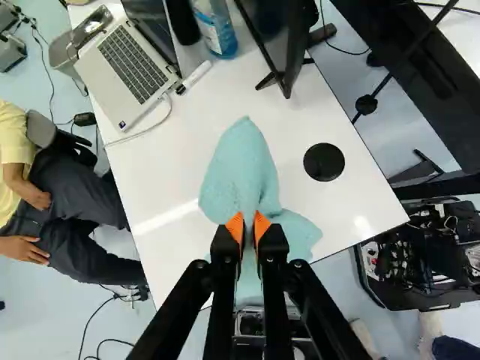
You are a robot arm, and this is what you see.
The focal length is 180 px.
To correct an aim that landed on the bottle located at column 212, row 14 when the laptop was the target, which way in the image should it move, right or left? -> Left
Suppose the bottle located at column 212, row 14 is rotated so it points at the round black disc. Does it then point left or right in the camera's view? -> Right
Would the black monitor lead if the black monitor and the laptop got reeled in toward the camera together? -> Yes
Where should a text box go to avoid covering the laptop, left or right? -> Right
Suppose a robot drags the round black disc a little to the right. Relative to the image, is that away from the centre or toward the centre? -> Away from the centre
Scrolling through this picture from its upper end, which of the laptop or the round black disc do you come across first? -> The laptop
